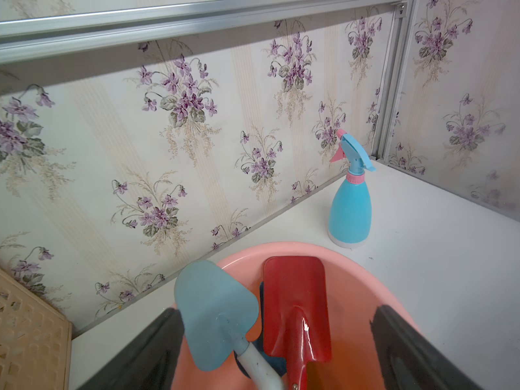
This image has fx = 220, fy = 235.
How far forward must the end effector still travel before its fingertips draw level with the blue plastic spray bottle seen at (350, 212)?
a: 15.3cm b: 52.0cm c: 95.9cm d: 28.2cm
d
distance from camera to the light-blue plastic trowel seen at (218, 306)?
a: 70.3cm b: 38.5cm c: 128.7cm d: 21.0cm
d
Figure out whether the light-blue plastic trowel seen at (218, 306) lies left or right of the hand.
a: right b: left
b
Left of the end effector or right of it, where's the blue plastic spray bottle seen at (350, 212)?
a: right b: left
a
